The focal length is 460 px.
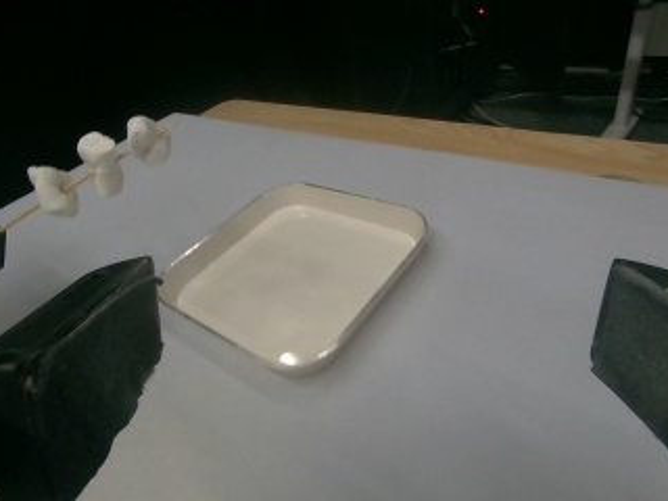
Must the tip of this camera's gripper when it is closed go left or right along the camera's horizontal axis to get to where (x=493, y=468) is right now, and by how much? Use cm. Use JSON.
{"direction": "right", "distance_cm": 6.0}

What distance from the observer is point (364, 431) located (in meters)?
0.217

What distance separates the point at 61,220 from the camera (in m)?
0.453

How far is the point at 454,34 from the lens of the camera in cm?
172.2

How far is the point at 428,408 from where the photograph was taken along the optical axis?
0.720ft

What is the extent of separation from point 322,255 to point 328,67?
143.1 cm

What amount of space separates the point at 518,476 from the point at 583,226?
0.175m

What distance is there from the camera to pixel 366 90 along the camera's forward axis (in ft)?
5.396

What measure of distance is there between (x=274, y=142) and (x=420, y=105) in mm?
1282

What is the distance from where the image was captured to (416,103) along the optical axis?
5.413ft

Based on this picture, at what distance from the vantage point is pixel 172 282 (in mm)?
318

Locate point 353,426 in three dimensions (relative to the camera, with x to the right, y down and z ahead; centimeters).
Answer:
(1.0, 8.6, 22.0)

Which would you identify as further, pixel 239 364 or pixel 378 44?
pixel 378 44

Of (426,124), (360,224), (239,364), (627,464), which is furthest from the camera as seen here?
(426,124)

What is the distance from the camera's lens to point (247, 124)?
1.823ft

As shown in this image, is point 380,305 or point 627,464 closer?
point 627,464

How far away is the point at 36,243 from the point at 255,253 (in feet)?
0.790

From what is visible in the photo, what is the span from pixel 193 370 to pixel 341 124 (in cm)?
36.9

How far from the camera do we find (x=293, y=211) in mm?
375

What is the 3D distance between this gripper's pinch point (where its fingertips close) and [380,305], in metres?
0.168

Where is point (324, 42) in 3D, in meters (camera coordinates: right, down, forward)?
(-0.032, -0.711, 1.546)

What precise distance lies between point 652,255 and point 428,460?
18.1 cm

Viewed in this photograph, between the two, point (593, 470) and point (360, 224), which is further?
point (360, 224)

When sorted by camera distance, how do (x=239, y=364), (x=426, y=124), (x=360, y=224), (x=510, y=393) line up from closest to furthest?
(x=510, y=393) < (x=239, y=364) < (x=360, y=224) < (x=426, y=124)

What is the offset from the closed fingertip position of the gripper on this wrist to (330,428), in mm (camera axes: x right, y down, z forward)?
(-9, 81, 109)

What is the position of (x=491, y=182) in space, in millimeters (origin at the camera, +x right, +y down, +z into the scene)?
(123, -53, 354)

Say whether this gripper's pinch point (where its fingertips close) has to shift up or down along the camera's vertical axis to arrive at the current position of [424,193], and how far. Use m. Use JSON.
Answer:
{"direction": "up", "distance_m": 0.052}
